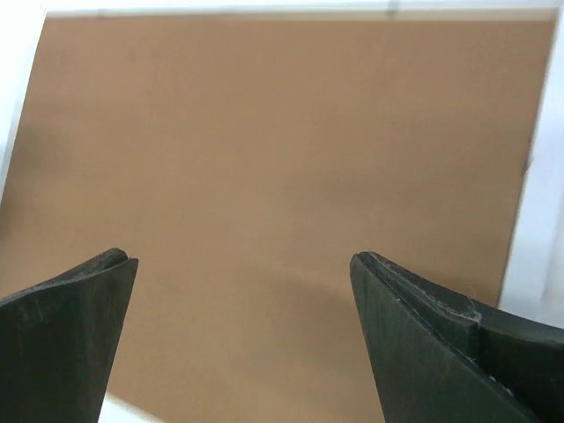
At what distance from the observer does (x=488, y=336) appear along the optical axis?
0.071 metres

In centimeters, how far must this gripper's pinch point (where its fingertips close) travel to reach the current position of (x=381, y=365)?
6.2

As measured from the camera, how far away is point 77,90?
0.332m

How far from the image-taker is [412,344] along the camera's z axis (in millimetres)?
99

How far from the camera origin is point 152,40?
31.7cm

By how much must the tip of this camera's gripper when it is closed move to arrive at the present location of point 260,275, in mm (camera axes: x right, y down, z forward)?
(1, 27, 120)

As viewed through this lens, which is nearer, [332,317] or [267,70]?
[332,317]

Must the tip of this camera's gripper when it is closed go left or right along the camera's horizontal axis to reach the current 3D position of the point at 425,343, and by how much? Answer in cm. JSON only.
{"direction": "right", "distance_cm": 4.9}

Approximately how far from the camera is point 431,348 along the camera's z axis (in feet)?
0.292

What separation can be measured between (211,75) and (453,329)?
0.270 metres

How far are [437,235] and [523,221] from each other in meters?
0.048

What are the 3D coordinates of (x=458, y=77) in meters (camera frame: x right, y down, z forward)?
(0.110, -0.084, 0.249)

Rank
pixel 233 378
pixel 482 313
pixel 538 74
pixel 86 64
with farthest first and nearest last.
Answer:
pixel 86 64 > pixel 233 378 > pixel 538 74 > pixel 482 313

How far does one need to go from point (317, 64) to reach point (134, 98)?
156 millimetres

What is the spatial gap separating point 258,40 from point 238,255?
0.163 metres

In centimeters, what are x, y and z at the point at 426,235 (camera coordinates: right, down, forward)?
(8.6, 1.5, 23.7)

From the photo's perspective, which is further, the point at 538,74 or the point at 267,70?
the point at 267,70

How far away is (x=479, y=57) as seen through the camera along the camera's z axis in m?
0.247

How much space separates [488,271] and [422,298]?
15.1 cm

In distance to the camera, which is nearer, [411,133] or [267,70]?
[411,133]

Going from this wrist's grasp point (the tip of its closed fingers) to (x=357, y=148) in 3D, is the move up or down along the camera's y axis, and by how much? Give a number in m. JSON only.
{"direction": "up", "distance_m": 0.060}

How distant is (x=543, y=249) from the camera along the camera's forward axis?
0.231 m

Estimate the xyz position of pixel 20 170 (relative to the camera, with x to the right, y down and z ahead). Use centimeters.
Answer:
(-25.1, -3.9, 34.4)

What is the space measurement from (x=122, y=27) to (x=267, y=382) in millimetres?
317

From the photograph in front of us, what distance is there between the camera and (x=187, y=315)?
28.1 centimetres

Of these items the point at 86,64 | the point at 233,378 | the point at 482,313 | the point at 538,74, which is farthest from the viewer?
the point at 86,64

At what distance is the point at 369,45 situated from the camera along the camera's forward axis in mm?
267
